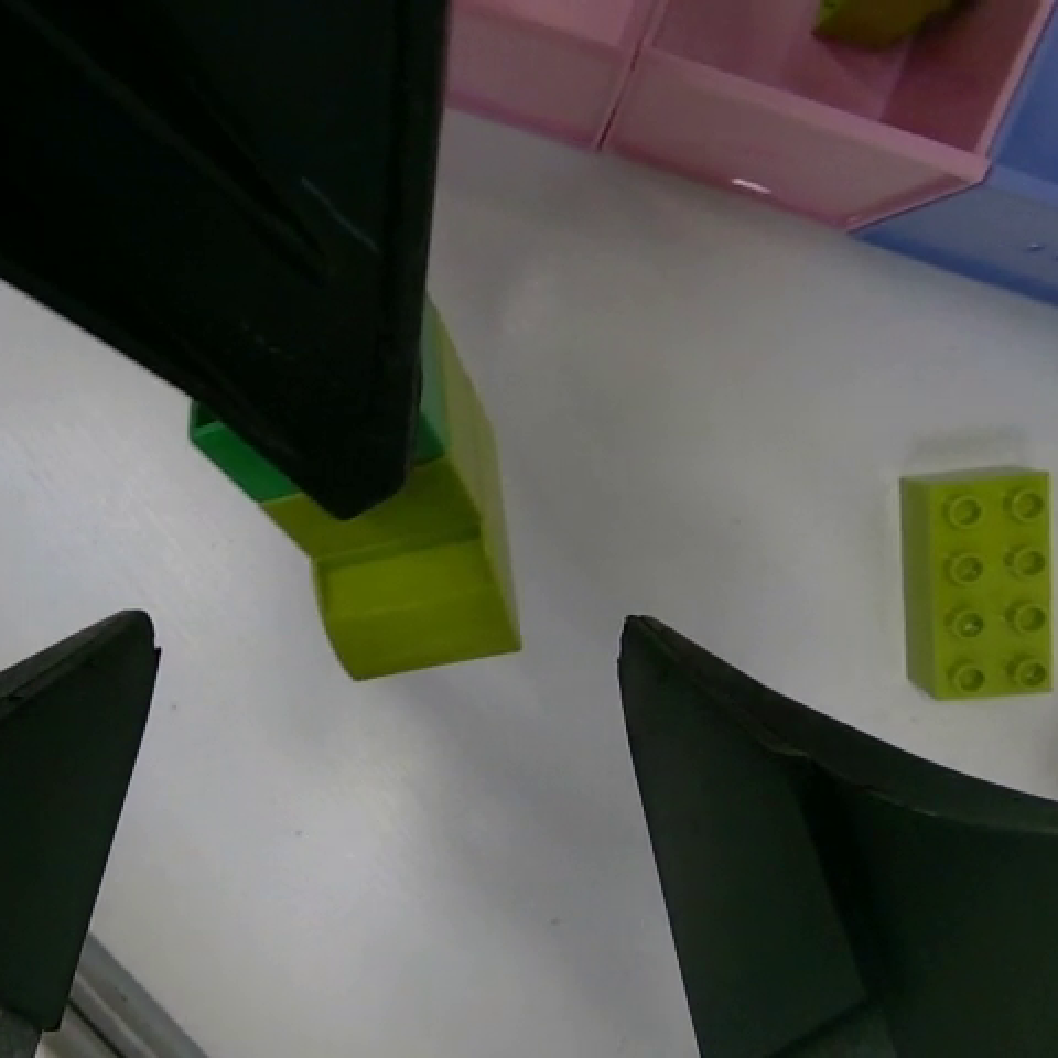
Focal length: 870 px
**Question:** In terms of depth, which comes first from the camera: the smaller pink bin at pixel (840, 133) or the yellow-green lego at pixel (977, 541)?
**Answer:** the smaller pink bin

